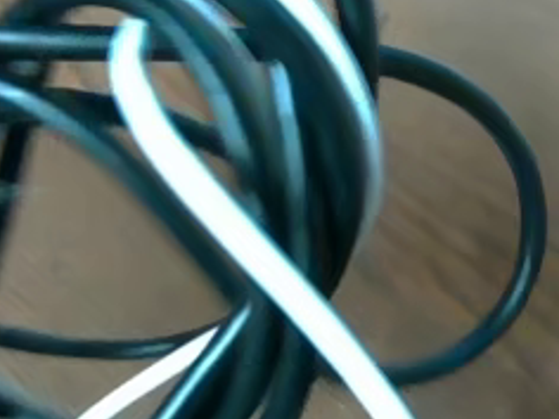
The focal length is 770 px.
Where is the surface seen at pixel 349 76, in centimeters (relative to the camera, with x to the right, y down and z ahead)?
(0.9, -1.6, 9.6)

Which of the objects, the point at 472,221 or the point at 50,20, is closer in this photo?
the point at 50,20

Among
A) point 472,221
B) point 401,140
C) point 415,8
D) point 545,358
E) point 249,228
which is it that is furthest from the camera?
point 415,8

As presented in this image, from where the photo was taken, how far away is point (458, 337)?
31.3cm

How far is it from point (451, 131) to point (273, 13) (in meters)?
0.298

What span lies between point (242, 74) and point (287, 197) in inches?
0.60

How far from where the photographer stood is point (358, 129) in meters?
0.097

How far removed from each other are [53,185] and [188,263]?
0.307 feet

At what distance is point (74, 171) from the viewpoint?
424mm

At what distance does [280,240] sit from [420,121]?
300 mm

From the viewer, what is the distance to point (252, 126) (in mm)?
94

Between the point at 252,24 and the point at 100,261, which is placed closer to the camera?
the point at 252,24

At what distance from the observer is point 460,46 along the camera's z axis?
1.344 ft

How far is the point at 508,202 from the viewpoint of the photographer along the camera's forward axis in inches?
13.58

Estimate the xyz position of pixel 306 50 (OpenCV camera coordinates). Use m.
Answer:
(0.004, -0.019, 0.094)

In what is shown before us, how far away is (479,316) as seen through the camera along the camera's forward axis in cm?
31.7

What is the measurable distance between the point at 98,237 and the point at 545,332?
0.217 m

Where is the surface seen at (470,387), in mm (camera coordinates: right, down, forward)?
(77, 72, 300)

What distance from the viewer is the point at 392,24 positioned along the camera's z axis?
43.2cm

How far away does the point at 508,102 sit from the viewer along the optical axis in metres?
0.379

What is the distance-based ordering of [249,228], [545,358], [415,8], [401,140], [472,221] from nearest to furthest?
[249,228] < [545,358] < [472,221] < [401,140] < [415,8]

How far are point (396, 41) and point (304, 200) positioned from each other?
34.3 centimetres

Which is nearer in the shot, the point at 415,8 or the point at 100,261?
the point at 100,261
